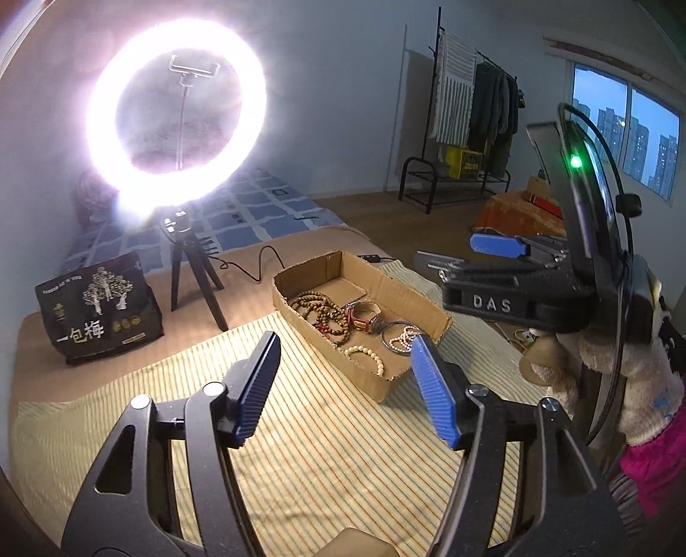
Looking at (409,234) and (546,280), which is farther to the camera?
(409,234)

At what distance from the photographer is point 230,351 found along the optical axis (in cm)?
36.6

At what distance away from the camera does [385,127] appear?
75.85 inches

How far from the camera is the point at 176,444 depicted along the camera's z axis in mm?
225

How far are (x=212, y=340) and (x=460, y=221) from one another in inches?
74.21

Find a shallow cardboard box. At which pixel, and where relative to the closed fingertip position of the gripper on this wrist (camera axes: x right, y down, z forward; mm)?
(429,306), offset (140, 25, 282)

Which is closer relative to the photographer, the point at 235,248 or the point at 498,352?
the point at 498,352

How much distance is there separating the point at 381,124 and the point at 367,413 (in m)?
2.107

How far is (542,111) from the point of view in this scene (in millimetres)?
1904

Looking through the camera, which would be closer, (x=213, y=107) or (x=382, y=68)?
(x=213, y=107)

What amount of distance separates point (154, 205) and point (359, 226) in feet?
4.430

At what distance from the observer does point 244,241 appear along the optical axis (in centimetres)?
68.5

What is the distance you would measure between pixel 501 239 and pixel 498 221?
1558 millimetres

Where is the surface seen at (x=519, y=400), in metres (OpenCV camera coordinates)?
(0.281, 0.208, 0.314)

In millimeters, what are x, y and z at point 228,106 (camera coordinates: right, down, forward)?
(-165, -234, 299)

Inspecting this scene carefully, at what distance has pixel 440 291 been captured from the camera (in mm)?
541

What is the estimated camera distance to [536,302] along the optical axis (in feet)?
0.334

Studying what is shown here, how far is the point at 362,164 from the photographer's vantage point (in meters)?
2.022
